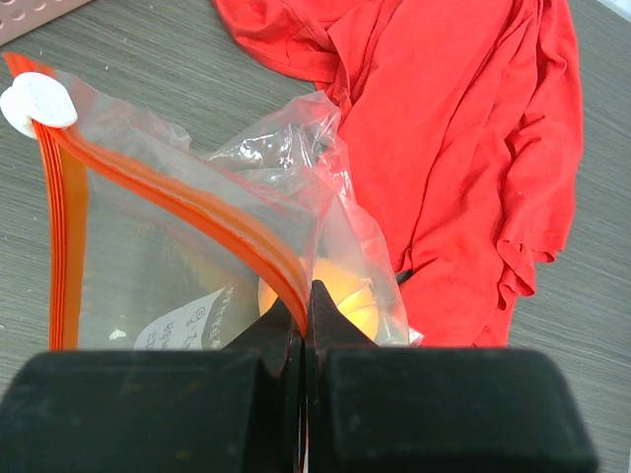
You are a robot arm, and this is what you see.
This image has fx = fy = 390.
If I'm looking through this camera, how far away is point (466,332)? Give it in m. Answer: 0.336 m
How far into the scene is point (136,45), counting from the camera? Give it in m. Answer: 0.296 m
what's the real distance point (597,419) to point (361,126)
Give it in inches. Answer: 15.0 in
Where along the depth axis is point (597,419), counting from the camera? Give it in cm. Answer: 39.2 cm
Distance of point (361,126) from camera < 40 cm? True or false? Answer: true
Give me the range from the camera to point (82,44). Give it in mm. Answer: 284 mm
